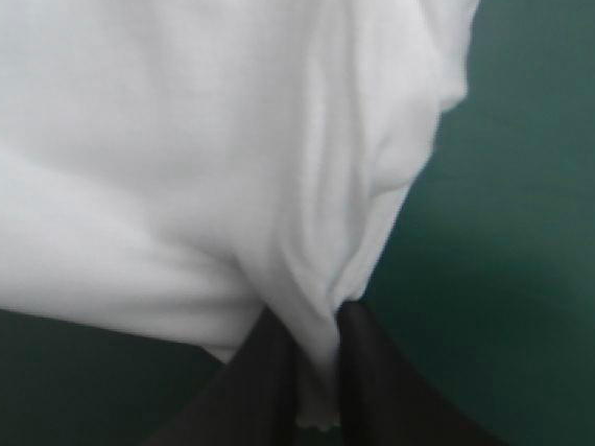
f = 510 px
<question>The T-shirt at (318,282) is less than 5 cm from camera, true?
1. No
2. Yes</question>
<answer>1.</answer>
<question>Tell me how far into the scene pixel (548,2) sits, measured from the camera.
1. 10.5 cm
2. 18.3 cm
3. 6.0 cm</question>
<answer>1.</answer>
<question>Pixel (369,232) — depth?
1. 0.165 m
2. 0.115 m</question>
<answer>2.</answer>
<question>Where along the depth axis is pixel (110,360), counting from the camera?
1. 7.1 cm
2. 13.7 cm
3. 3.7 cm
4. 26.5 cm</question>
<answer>2.</answer>
